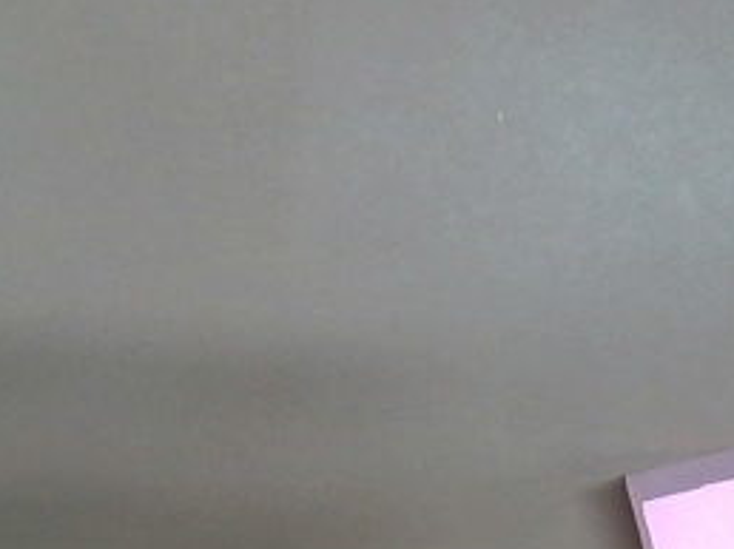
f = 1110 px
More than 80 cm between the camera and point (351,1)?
No

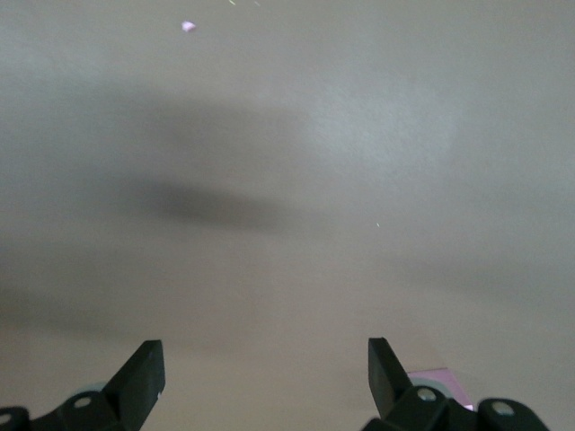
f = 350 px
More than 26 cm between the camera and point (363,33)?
Yes

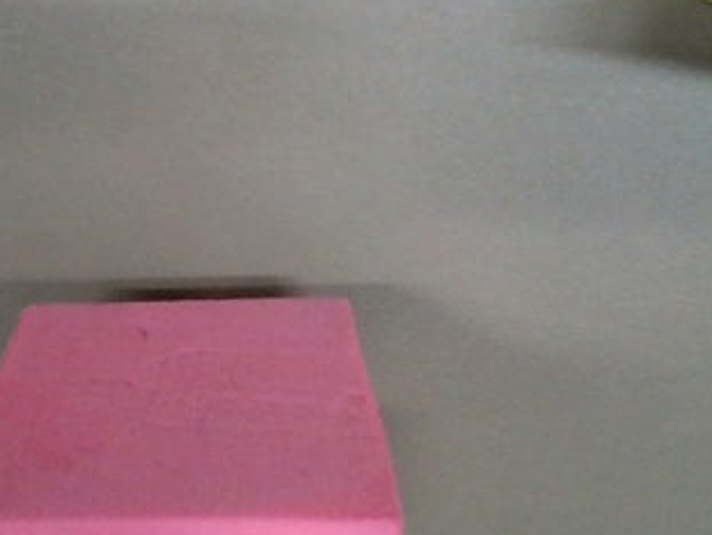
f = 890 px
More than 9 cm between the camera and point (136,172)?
Yes

